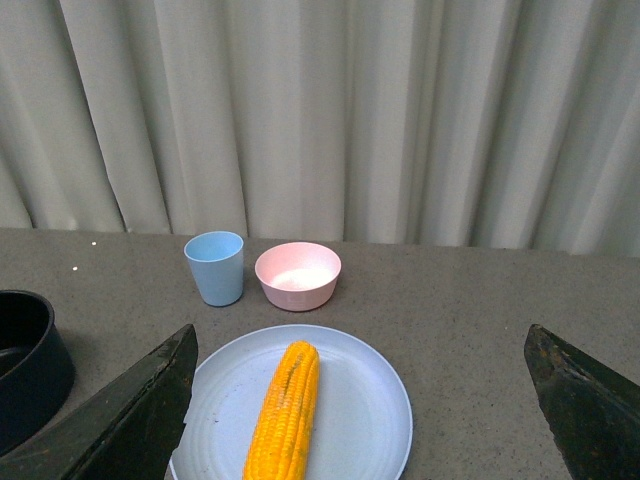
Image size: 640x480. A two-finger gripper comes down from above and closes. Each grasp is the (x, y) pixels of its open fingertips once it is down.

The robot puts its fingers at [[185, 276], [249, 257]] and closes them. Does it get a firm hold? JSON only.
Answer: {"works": true}

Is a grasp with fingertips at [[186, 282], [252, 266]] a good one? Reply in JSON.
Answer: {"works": true}

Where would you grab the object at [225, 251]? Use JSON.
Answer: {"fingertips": [[183, 268], [249, 257]]}

